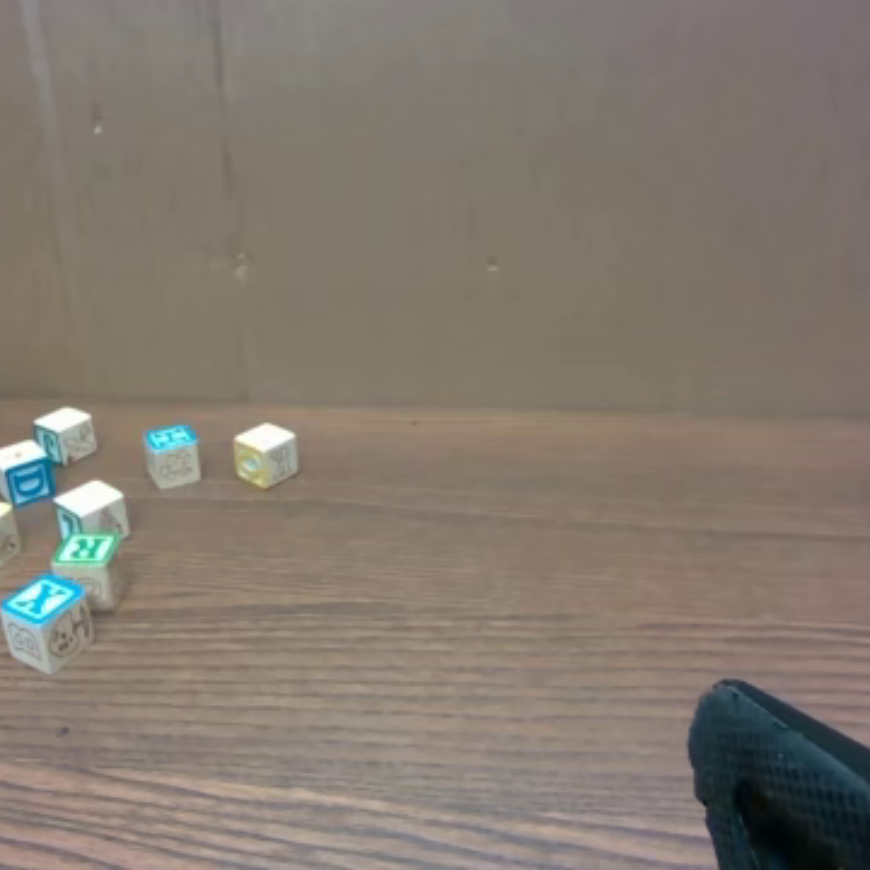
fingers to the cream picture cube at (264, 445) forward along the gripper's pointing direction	15in.
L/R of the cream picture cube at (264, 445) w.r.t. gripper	Left.
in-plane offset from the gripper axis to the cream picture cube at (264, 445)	Left 2in, down 6in.
